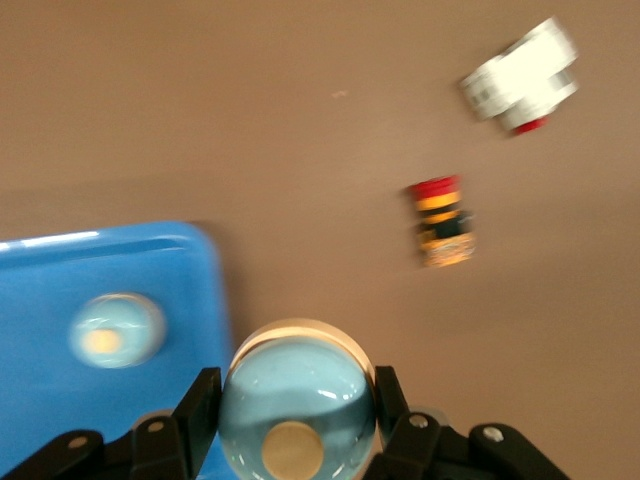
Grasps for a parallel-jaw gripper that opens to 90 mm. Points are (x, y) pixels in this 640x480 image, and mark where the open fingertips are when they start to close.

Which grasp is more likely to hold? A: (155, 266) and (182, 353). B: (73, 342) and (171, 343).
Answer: B

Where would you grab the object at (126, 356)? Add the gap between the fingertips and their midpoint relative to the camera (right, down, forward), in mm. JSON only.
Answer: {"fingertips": [[94, 290], [151, 370]], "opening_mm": 84, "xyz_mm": [-171, 76, 330]}

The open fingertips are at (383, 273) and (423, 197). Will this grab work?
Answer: No

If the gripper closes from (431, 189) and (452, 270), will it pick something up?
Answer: No

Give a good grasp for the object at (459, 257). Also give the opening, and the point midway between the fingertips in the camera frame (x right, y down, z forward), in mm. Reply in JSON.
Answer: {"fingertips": [[401, 222], [475, 219]], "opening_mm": 73, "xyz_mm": [109, -19, 362]}

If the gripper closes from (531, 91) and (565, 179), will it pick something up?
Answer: No

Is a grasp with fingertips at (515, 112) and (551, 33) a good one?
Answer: No

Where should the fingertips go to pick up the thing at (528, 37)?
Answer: [[496, 47], [539, 133]]

